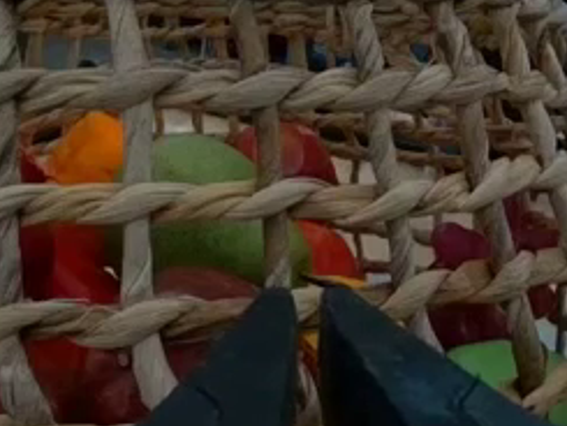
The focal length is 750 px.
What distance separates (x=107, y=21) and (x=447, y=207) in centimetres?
9.0

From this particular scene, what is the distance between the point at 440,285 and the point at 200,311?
5.3 cm

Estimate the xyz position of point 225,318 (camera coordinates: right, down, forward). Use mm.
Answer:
(-13, 23, 163)

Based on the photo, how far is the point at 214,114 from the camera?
0.554ft

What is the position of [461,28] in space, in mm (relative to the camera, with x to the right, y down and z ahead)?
(43, -44, 182)

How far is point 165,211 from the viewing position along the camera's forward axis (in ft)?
0.541

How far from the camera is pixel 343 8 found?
0.569 ft

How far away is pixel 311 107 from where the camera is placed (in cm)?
16.7

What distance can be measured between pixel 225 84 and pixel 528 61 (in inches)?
3.10

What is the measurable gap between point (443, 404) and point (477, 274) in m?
0.105

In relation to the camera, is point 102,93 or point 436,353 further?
point 102,93

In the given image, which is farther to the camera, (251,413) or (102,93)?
(102,93)

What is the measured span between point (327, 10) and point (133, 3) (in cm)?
4.5

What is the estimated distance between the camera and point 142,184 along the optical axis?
6.51 inches

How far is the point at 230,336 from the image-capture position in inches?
3.38

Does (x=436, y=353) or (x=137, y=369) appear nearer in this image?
(x=436, y=353)

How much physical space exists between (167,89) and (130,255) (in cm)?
3.8

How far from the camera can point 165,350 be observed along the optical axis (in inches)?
6.58

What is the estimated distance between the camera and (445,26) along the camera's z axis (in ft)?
0.593

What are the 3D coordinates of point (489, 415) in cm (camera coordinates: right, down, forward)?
(1.9, 1.8, 6.9)

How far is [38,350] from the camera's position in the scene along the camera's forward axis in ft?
0.544
